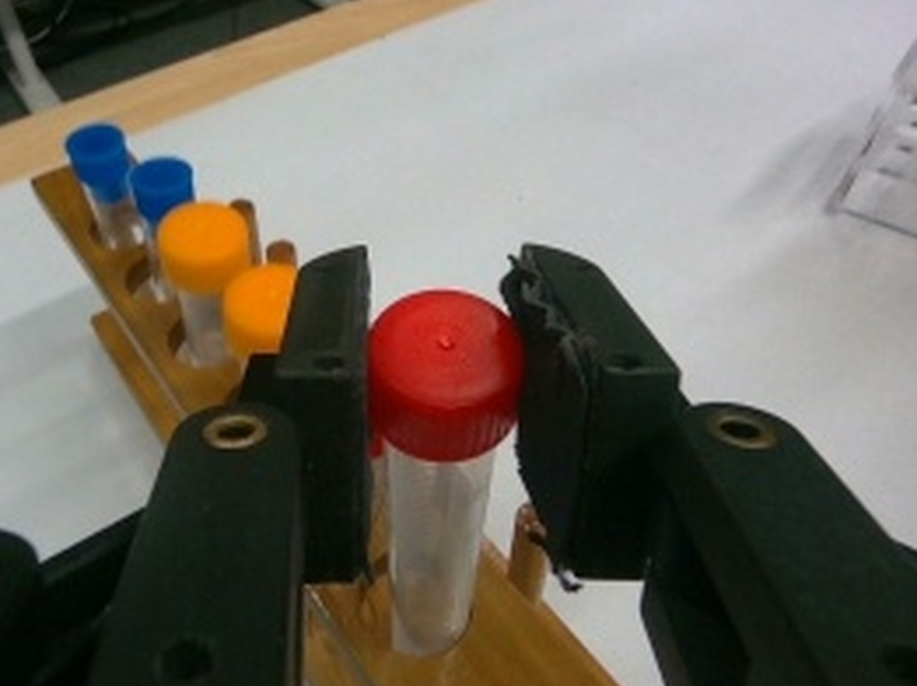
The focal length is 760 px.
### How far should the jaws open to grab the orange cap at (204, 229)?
Maybe 20 mm.

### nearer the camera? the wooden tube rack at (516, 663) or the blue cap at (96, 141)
The wooden tube rack is nearer.

